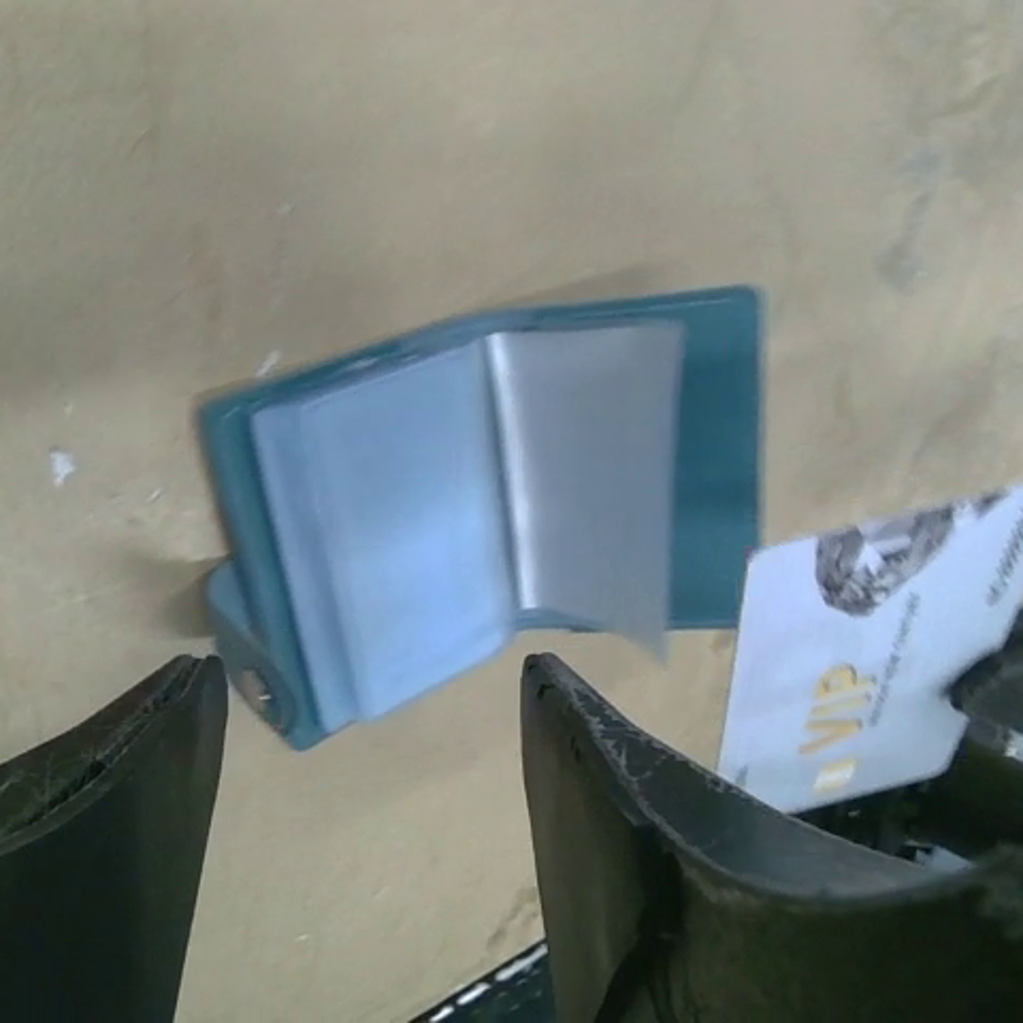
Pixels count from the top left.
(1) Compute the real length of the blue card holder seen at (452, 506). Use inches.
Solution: 6.1 inches
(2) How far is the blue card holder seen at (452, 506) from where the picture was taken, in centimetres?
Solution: 25.7 centimetres
